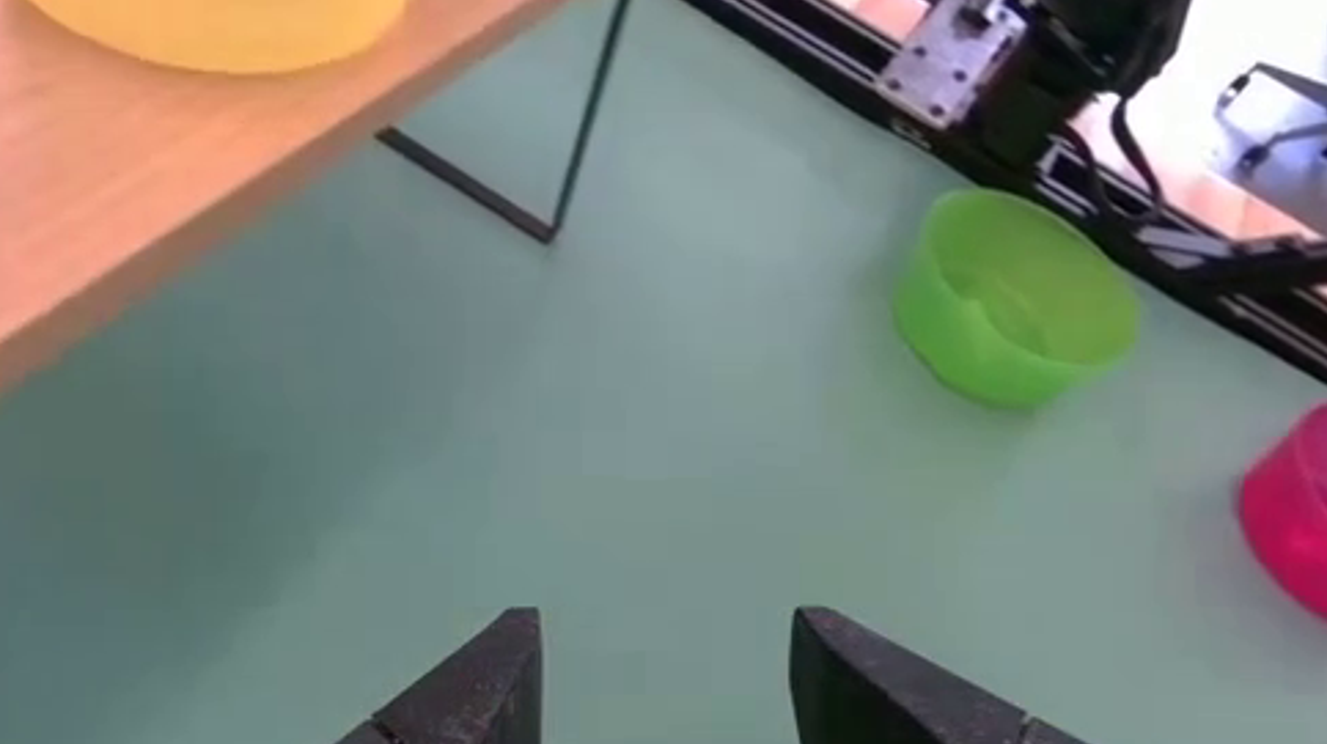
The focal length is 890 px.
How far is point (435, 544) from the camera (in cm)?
33.2
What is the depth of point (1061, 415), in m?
0.462
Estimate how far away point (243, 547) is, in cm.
31.2
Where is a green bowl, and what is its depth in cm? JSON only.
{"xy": [1015, 306], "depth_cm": 49.2}
